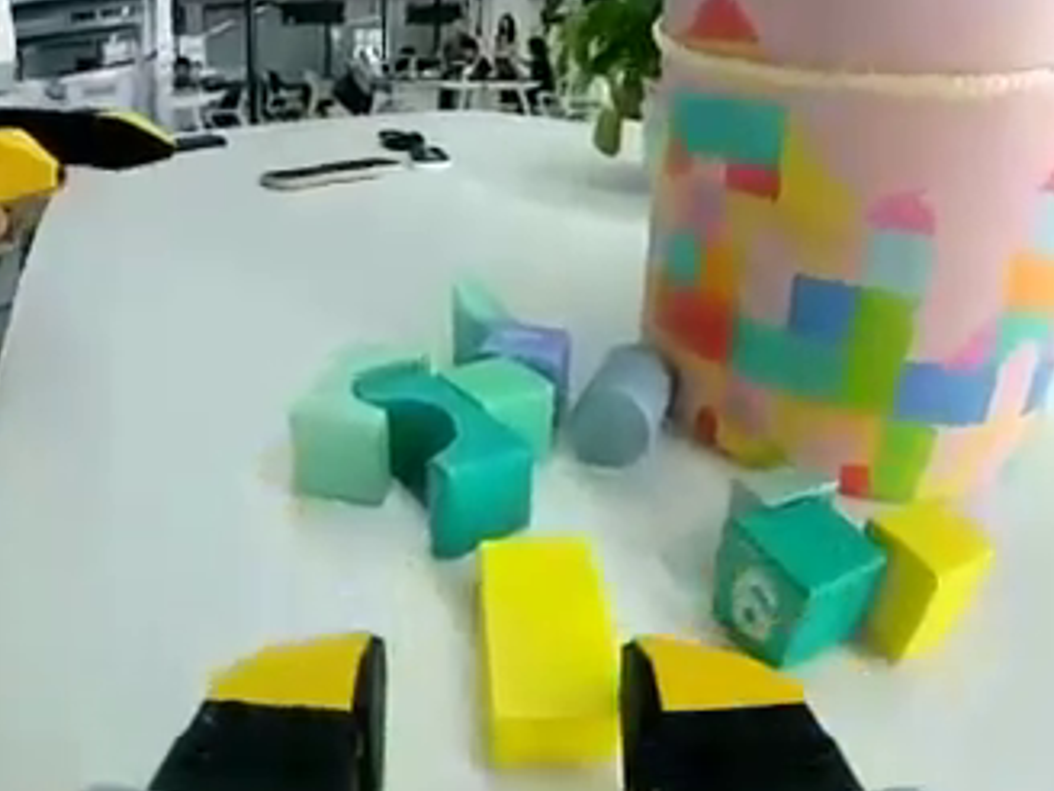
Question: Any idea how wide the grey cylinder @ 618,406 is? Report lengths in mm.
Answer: Looks like 30 mm.

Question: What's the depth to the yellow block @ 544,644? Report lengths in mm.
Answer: I'd say 134 mm.

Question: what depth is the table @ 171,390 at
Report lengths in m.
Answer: Close to 0.274 m.

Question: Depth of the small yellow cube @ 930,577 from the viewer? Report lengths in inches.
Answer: About 5.0 in.

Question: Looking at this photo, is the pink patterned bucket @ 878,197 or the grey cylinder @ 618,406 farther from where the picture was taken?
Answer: The more distant is the grey cylinder.

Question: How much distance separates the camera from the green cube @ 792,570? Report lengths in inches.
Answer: 5.3 in.

